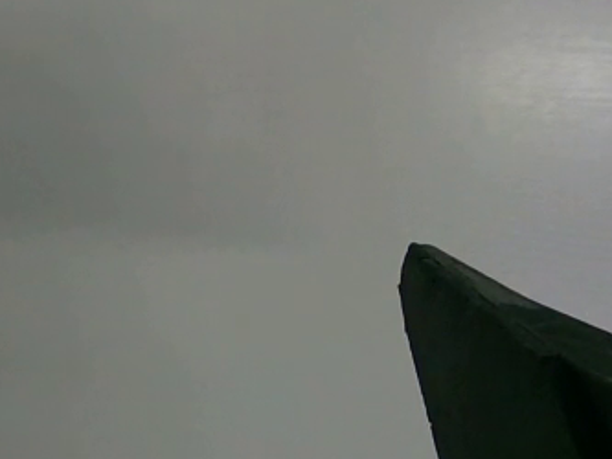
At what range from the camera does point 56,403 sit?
366mm

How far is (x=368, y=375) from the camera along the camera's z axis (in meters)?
0.355

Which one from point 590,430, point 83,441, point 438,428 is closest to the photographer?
point 590,430

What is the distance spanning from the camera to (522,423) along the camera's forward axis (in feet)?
0.327

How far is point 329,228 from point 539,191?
9.3 cm

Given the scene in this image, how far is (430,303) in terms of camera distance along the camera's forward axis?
0.137m

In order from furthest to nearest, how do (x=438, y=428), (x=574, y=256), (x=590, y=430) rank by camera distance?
(x=574, y=256) → (x=438, y=428) → (x=590, y=430)

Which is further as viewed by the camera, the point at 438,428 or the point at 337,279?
the point at 337,279

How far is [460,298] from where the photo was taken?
12.1cm

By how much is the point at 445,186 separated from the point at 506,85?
0.166 ft

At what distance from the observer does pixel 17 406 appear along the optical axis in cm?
36.7

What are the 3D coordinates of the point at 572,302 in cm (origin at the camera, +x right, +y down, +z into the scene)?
(11.8, 3.2, 34.2)

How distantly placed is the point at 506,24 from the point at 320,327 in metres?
0.160

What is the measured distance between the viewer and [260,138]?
328 millimetres

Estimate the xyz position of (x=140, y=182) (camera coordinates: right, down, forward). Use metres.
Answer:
(-0.079, -0.022, 0.335)

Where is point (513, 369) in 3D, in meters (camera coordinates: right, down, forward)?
(0.027, 0.018, 0.101)

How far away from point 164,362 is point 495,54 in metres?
0.212

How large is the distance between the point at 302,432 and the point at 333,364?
3.9 cm

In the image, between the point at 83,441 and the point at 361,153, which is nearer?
the point at 361,153

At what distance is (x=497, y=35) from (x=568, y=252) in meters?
0.101

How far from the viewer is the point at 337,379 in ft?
1.168

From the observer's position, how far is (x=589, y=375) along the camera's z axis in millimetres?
84
